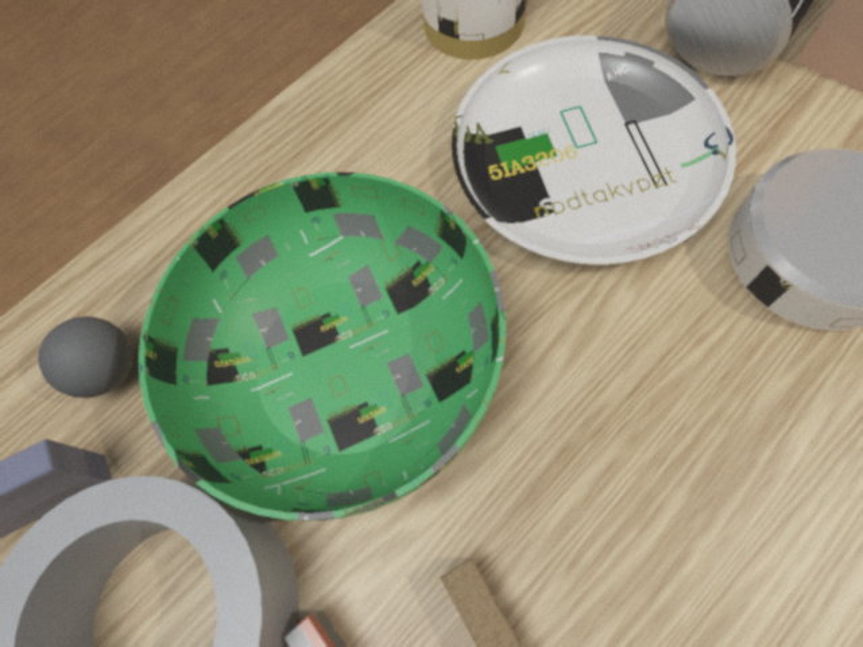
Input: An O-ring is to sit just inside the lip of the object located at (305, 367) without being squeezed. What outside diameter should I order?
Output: 5.9 in
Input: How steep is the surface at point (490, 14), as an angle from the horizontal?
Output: 90°
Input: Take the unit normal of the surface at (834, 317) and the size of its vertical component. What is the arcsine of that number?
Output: 0°
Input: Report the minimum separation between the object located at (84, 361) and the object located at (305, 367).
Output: 1.3 in
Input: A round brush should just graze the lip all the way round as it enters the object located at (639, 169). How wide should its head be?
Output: 5.6 in
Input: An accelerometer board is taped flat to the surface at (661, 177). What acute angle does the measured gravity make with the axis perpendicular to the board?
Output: 0°
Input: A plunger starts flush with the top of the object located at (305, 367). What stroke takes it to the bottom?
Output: 2.0 in
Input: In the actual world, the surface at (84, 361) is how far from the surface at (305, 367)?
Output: 3.9 in
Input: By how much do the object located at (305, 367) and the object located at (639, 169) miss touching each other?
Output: 1.2 in
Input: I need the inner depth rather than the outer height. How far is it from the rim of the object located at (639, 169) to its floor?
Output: 0.5 in
